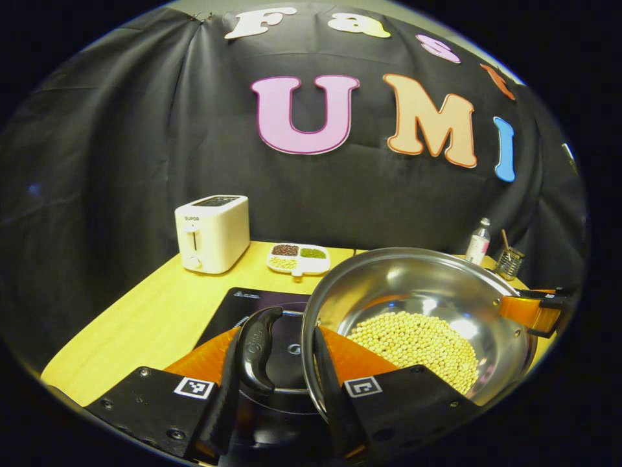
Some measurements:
Q: Tell me the distance between the camera and the spot at pixel (221, 225). Reply in plain English.
A: It's roughly 38.8 centimeters from the lens.
Q: Distance of the spot at pixel (394, 201) relative to the spot at pixel (325, 135)? Reply in plain English.
A: Straight line: 30.1 centimeters.
Q: Along the viewing direction, how far away is the spot at pixel (273, 155)? Reply in plain English.
A: I'd say 56.8 centimeters.
